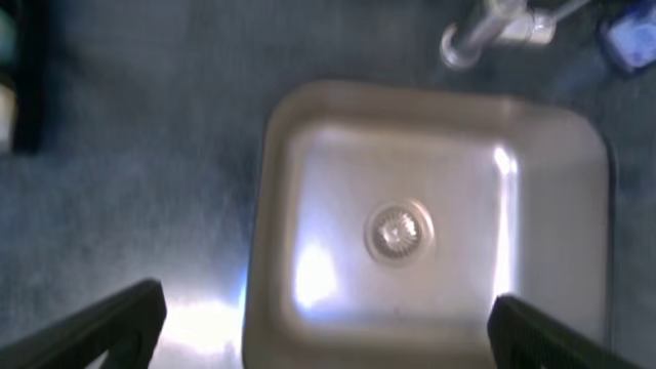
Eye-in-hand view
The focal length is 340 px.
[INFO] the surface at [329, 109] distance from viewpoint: 0.400 m
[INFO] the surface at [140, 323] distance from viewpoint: 0.084 m
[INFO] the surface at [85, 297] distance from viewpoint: 0.352 m
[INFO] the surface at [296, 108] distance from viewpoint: 0.391 m
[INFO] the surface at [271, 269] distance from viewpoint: 0.371 m
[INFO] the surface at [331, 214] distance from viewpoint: 0.380 m
